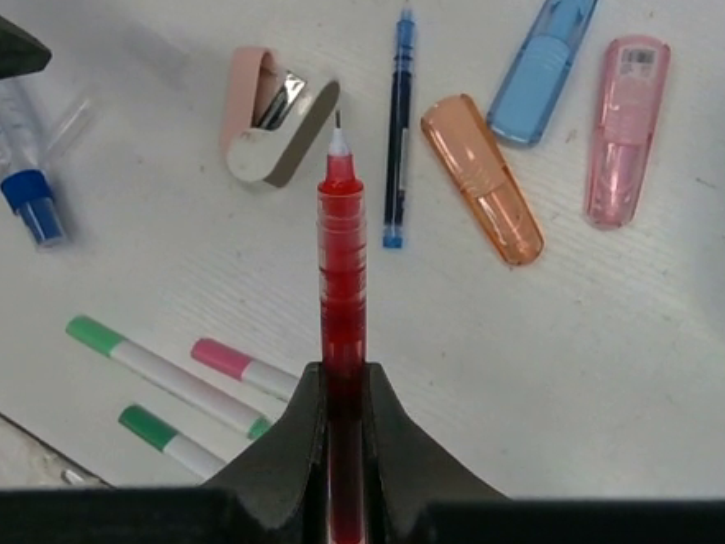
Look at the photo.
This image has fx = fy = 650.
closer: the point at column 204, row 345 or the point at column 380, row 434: The point at column 380, row 434.
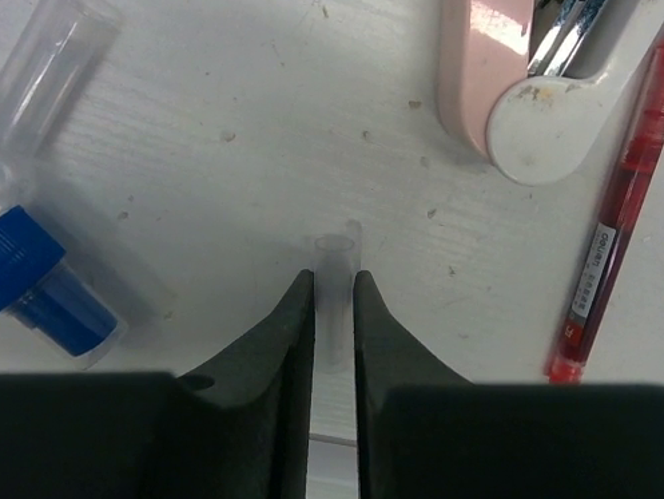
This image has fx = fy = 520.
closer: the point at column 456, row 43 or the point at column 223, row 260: The point at column 456, row 43.
